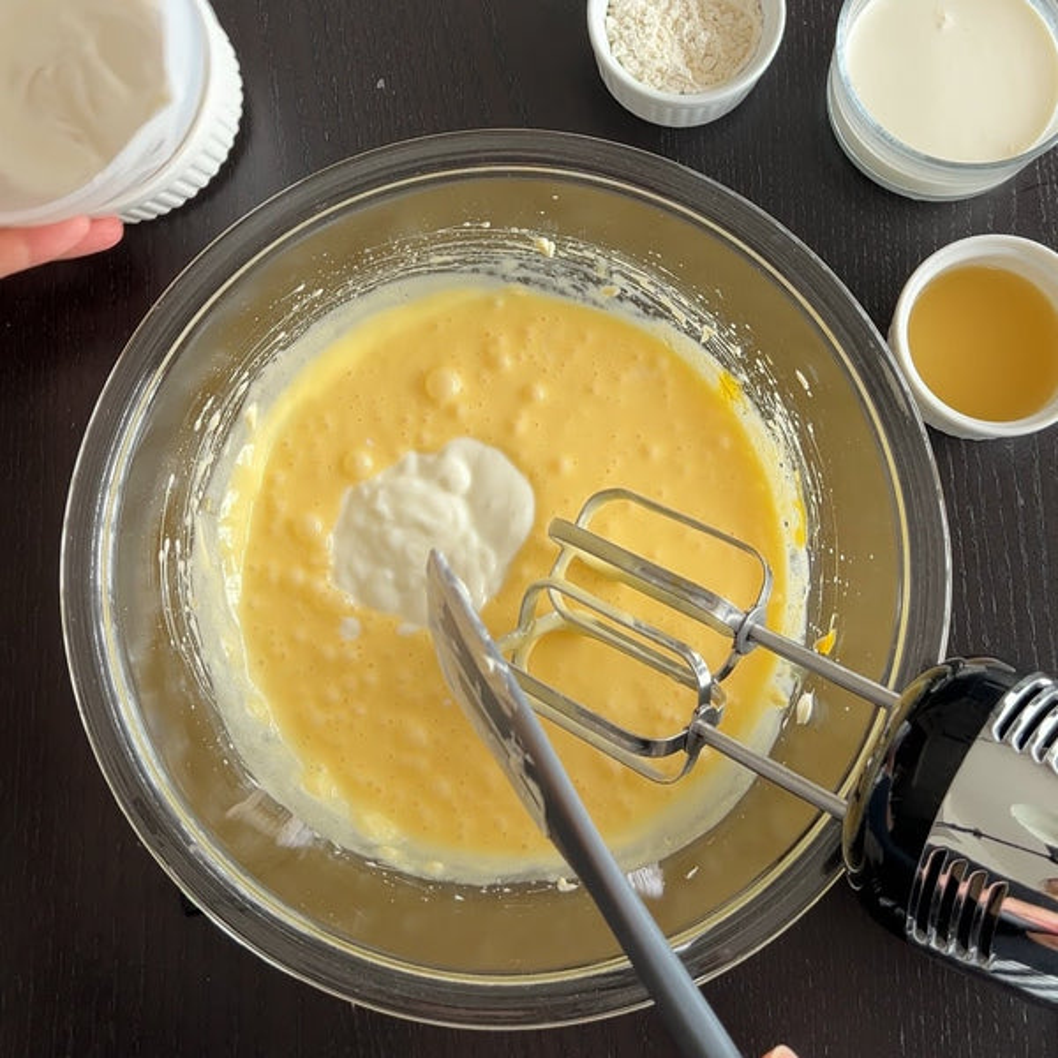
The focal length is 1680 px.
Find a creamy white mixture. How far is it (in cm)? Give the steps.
Pixel: (429, 519)
Endpoints: (334, 577), (526, 480)
Apparent size = √((526 - 334)² + (577 - 480)²) = 215 px
Real size ≈ 6.8 cm
Depth = focal length · real size / apparent size = 1680 · 6.8 / 215 = 53.1 cm
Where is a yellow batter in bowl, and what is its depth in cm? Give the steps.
Pixel: (565, 452)
Endpoints: (348, 843), (612, 314)
Apparent size = √((612 - 348)² + (843 - 314)²) = 591 px
Real size ≈ 18.8 cm
Depth = focal length · real size / apparent size = 1680 · 18.8 / 591 = 53.4 cm
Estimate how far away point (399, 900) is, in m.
0.504
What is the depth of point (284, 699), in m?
0.532
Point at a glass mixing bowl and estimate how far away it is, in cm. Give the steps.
Pixel: (457, 237)
Endpoints: (238, 935), (732, 194)
Apparent size = √((732 - 238)² + (935 - 194)²) = 891 px
Real size ≈ 26.6 cm
Depth = focal length · real size / apparent size = 1680 · 26.6 / 891 = 50.2 cm
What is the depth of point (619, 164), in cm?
50.2
